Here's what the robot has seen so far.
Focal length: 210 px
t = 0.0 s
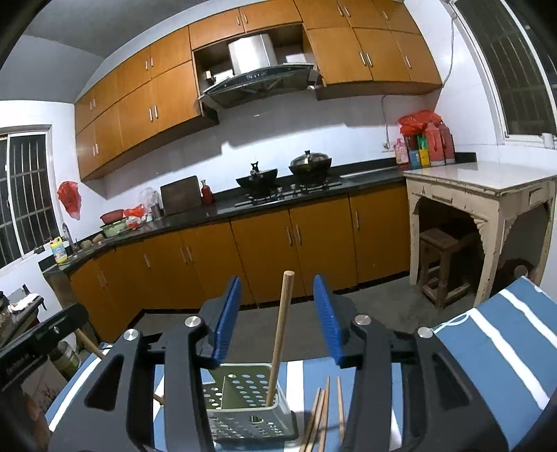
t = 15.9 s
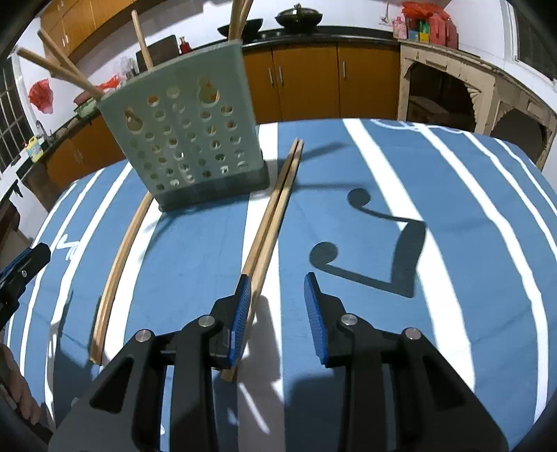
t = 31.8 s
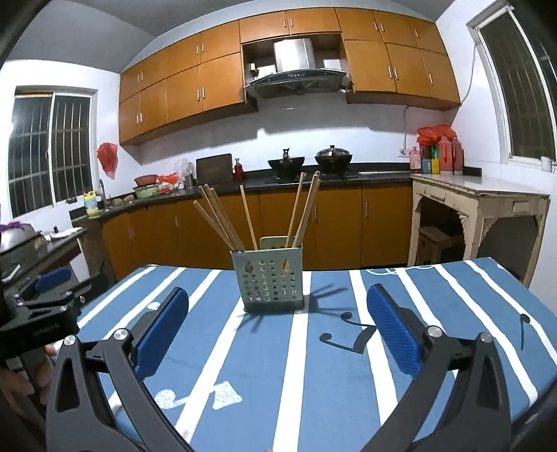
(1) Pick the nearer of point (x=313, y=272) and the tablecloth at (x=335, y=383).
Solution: the tablecloth at (x=335, y=383)
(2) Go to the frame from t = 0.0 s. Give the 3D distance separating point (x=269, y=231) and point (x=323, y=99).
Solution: about 4.0 ft
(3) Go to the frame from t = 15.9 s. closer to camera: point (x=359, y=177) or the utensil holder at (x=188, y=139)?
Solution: the utensil holder at (x=188, y=139)
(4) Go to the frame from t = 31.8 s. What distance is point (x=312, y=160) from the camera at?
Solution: about 6.4 ft
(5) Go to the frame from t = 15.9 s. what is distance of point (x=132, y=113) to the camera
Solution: about 0.4 ft
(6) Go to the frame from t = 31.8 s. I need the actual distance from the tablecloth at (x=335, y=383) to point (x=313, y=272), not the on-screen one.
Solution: about 1.1 ft
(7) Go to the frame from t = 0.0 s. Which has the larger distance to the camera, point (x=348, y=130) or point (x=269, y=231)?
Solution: point (x=348, y=130)
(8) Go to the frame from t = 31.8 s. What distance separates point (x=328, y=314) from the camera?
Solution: about 1.3 ft
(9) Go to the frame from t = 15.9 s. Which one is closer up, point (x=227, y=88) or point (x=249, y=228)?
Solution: point (x=227, y=88)
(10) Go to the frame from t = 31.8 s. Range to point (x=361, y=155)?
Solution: about 6.1 ft
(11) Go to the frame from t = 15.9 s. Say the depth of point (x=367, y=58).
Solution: about 2.9 ft
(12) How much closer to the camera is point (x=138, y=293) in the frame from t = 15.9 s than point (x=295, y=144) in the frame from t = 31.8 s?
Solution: 5.9 ft
